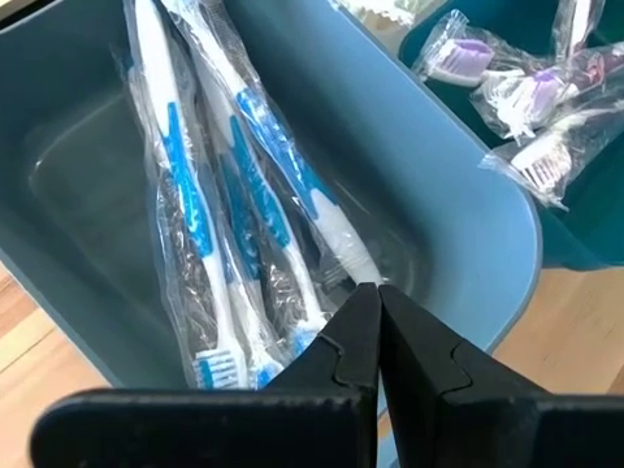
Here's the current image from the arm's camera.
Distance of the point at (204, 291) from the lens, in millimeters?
~166 millimeters.
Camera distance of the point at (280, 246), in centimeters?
~18.3 centimeters.
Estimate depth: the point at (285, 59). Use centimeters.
~18.8 centimeters.
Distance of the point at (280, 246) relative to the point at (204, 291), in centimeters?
~3.7 centimeters.
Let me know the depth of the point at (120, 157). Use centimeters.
~20.8 centimeters.
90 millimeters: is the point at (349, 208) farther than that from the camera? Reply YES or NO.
YES.
